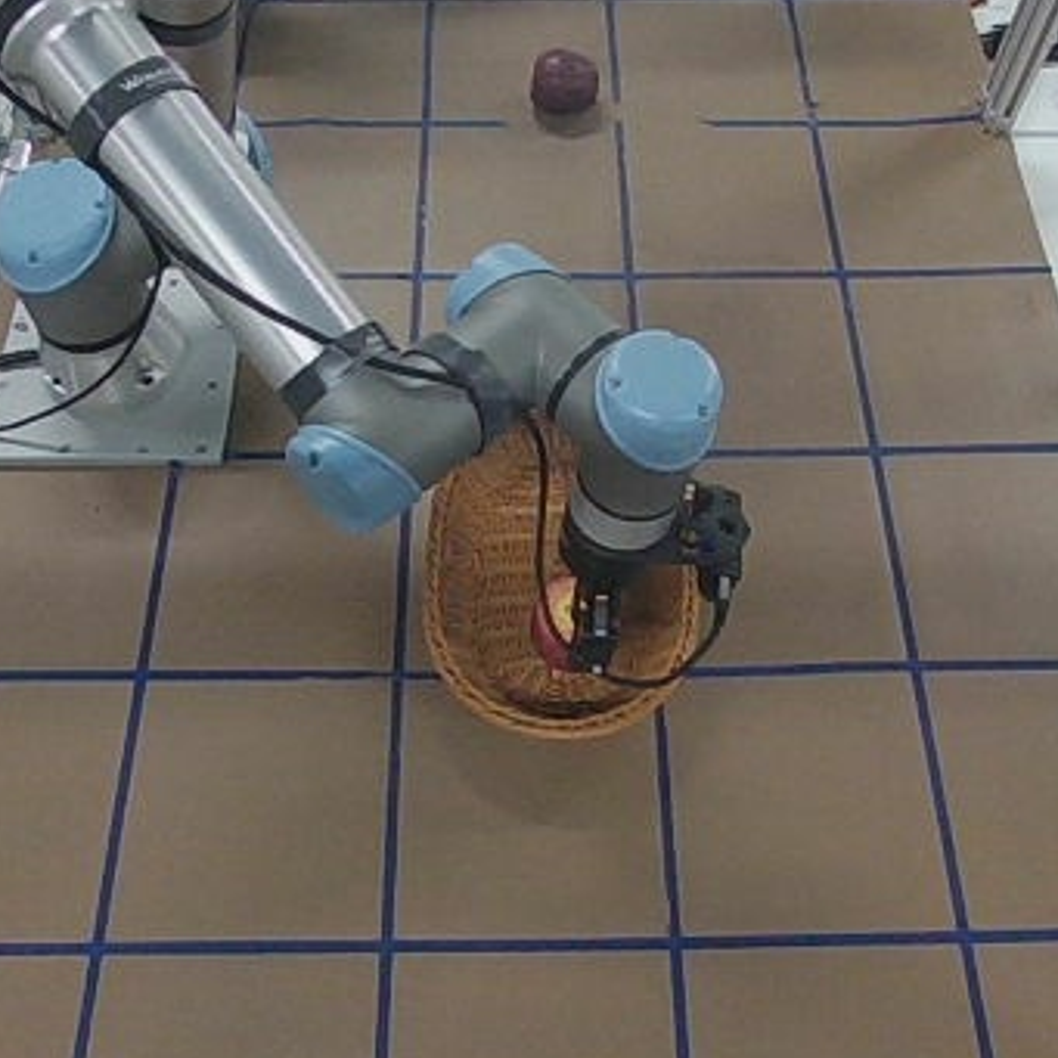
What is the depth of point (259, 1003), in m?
0.92
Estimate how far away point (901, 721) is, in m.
1.03
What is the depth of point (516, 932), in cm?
94.9
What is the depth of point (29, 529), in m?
1.14
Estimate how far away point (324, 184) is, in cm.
137.3
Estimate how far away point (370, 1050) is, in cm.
90.5
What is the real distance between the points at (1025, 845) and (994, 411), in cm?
45.1
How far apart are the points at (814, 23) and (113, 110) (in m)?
1.12
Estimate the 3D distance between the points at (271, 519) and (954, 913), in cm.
71.9
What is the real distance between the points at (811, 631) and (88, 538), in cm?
70.9
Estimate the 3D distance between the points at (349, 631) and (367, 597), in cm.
3.8
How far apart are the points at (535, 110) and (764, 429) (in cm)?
52.9
